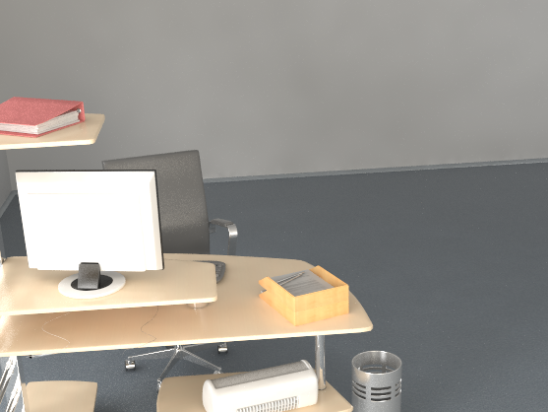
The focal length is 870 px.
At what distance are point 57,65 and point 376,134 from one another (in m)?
2.76

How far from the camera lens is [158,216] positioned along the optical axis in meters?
3.12

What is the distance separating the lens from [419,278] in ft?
17.8

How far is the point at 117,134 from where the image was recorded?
294 inches

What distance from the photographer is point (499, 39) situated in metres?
7.51

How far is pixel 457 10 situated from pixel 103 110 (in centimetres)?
307

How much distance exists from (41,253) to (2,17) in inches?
176

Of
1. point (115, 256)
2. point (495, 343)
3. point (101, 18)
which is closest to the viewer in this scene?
point (115, 256)

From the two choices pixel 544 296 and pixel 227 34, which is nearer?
pixel 544 296

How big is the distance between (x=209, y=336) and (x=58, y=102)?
99 cm

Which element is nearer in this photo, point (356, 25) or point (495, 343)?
point (495, 343)

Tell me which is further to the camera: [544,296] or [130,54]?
[130,54]

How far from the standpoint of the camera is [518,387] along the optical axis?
411 centimetres

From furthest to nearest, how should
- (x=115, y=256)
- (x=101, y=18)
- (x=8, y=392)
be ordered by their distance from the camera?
(x=101, y=18) → (x=8, y=392) → (x=115, y=256)

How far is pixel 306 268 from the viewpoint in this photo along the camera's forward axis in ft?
12.1

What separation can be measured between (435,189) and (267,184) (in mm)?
1410

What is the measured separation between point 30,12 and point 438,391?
473 centimetres

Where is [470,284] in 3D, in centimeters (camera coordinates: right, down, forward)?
(119, 48, 531)

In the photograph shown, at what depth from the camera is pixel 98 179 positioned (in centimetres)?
308

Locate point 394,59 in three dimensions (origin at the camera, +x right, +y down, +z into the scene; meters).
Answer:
(1.01, -1.22, 7.48)

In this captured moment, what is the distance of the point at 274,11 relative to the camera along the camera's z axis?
7.27 meters

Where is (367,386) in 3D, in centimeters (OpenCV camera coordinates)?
(39, 74, 357)

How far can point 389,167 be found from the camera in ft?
25.5
